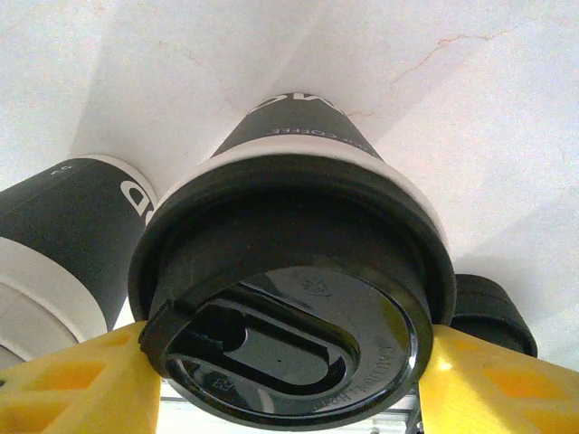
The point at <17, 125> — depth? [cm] 19.1
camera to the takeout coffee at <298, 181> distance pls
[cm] 7.7
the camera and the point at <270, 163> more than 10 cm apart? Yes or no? no
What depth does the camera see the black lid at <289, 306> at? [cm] 8.1
